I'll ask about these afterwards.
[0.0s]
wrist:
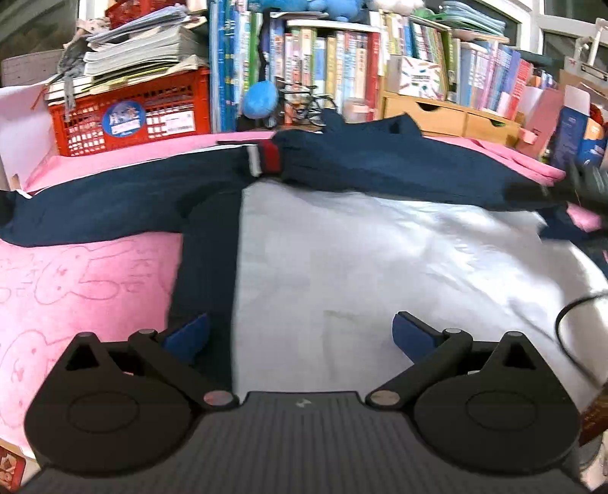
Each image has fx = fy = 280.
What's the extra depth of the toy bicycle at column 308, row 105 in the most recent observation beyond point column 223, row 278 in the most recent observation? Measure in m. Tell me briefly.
Something like 0.374m.
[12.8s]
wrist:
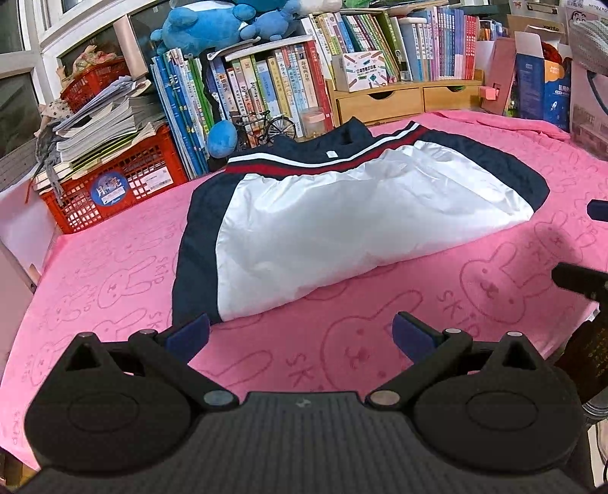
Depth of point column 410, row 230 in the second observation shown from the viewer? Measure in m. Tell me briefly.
Close to 0.235m.
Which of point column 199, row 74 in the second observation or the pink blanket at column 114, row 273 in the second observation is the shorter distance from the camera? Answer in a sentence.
I'd say the pink blanket at column 114, row 273 in the second observation.
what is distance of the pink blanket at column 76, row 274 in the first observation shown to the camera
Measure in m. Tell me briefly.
Somewhere near 0.174m.
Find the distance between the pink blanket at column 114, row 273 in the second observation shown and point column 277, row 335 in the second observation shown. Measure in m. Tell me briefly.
Looks like 0.286m.
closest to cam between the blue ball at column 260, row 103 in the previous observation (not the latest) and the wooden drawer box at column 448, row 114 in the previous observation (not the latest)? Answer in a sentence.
Pretty sure it's the blue ball.
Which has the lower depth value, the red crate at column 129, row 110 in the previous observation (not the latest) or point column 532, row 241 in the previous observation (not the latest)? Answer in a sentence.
It looks like point column 532, row 241 in the previous observation (not the latest) is nearer.
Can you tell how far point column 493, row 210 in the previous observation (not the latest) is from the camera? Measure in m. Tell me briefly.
0.264m from the camera.
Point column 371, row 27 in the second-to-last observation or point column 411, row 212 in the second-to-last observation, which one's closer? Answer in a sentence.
Point column 411, row 212 in the second-to-last observation is closest.
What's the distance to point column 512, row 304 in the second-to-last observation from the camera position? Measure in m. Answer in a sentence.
I'd estimate 0.152m.
